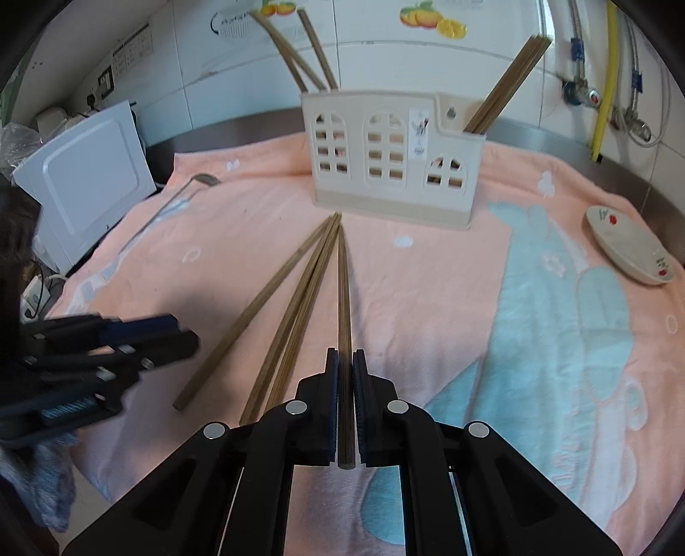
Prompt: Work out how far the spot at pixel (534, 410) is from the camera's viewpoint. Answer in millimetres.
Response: 121 mm

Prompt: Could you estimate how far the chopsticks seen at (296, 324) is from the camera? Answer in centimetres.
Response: 18.7 cm

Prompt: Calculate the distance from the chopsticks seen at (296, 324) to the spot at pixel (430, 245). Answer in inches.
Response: 5.9 in

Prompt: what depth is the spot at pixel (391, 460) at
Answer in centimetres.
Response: 6.3 cm

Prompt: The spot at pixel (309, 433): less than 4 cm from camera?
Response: No

